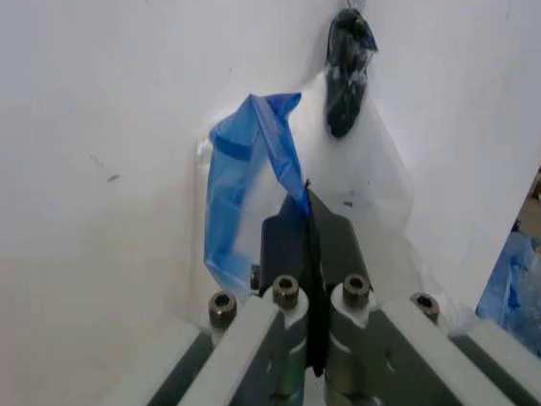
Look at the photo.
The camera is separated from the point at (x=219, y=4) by 31.1 cm.
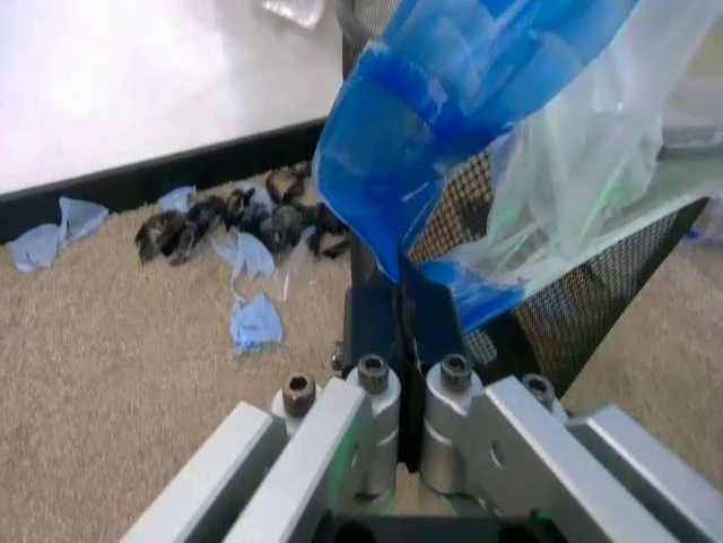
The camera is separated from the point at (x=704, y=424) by 37.4 cm.
